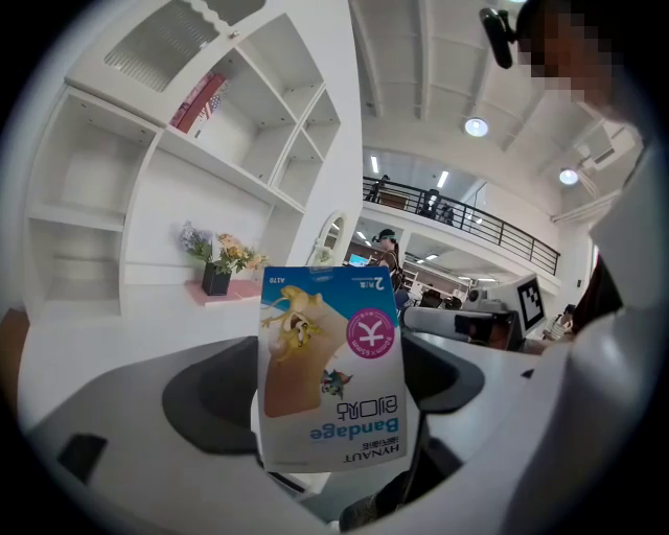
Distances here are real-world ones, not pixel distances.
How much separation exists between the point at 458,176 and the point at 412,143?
1.945 metres

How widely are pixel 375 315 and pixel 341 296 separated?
2.5 cm

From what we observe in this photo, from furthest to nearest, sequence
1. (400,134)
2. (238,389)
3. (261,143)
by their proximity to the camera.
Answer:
(400,134)
(261,143)
(238,389)

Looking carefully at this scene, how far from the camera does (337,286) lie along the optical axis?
0.099 m

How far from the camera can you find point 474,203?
4274mm

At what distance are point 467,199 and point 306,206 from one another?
654.9 cm

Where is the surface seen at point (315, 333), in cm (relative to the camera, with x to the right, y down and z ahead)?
(-1.1, 4.2, 8.9)

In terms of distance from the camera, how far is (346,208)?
6.672 feet

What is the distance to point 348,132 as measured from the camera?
1.341 meters

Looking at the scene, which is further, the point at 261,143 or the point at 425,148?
the point at 425,148

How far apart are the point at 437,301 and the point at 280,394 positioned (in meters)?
4.269

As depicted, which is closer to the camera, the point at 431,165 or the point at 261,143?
the point at 261,143

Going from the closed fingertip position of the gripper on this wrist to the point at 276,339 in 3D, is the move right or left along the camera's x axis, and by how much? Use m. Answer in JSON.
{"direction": "left", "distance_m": 0.042}

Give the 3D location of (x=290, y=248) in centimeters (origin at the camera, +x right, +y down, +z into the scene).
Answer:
(-23.9, -8.8, 85.4)

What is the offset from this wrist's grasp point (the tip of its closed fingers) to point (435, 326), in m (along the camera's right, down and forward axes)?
(0.098, 0.012, 0.030)

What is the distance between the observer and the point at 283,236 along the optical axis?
872 mm

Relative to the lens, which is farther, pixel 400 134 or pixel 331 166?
pixel 400 134

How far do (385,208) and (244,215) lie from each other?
13.334ft

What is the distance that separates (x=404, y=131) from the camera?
3731 mm

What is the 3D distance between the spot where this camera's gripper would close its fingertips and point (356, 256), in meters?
5.663

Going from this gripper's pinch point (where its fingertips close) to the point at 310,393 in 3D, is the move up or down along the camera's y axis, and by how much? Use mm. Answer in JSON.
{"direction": "down", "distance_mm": 21}

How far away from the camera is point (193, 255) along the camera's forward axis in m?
0.501

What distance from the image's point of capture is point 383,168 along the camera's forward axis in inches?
192.96

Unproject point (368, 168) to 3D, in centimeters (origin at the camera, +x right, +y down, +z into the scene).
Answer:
(123.5, -334.1, 495.8)

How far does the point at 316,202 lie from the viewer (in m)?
1.338

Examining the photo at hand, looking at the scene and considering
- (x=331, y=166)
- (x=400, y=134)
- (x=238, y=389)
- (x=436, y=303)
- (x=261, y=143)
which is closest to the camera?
(x=238, y=389)

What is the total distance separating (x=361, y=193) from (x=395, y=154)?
3.405 m
